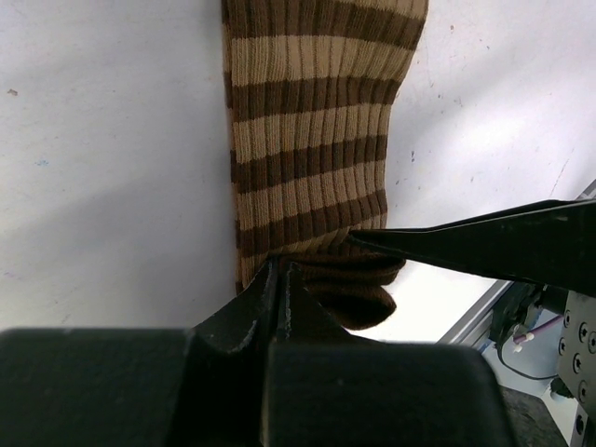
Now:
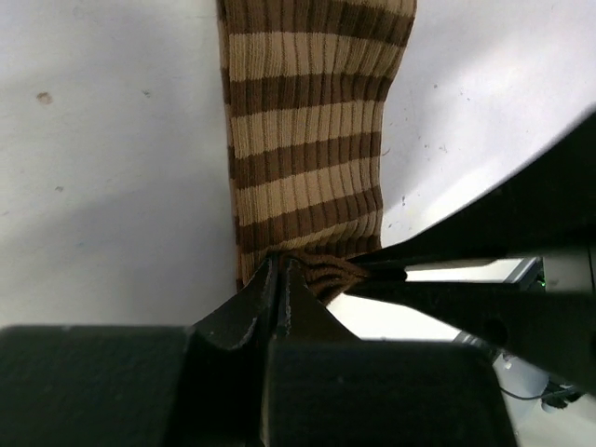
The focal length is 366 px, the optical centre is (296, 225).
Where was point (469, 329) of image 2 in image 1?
moved
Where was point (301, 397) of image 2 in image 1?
on the gripper
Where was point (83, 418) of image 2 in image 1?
on the gripper
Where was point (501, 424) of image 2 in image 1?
on the gripper
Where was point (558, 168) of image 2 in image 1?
moved
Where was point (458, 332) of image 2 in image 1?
[470, 305]
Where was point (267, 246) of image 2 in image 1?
moved
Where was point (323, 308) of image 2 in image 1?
on the gripper
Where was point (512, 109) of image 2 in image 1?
[539, 61]
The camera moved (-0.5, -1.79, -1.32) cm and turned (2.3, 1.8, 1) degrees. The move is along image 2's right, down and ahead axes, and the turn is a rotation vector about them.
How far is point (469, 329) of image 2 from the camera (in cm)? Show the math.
Same point in image 1: it moved, so can't triangulate
Estimated depth ≈ 10.2 cm
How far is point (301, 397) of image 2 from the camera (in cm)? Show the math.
Same point in image 1: it moves with the camera, so can't triangulate
Estimated depth ≈ 3.0 cm
